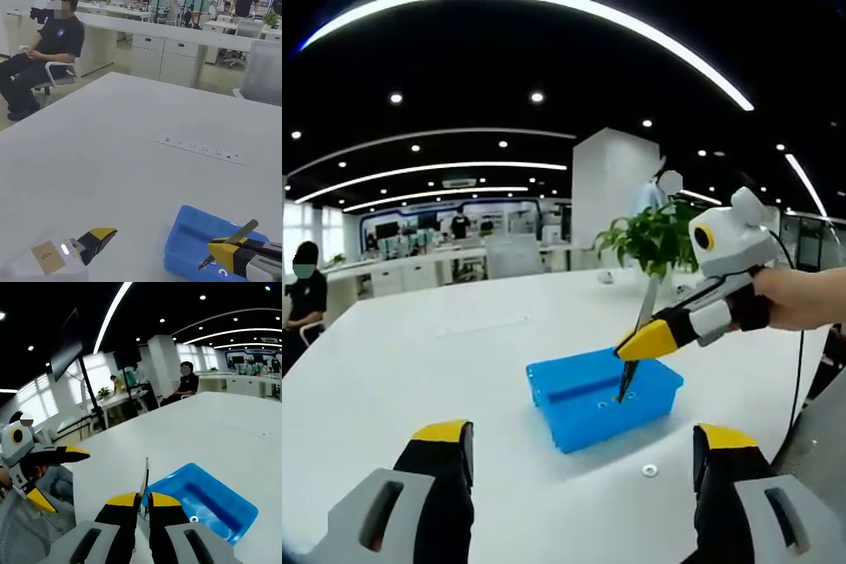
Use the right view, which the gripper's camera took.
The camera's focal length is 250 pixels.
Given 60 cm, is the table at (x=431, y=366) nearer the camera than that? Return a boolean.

true

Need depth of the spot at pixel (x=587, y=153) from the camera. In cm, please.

Somewhere near 329.1 cm.

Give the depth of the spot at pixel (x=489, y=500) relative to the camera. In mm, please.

Approximately 152 mm.

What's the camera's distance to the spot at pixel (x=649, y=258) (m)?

About 0.737 m.

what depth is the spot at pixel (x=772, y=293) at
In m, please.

Its depth is about 0.159 m.

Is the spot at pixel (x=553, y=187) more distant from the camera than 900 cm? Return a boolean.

false

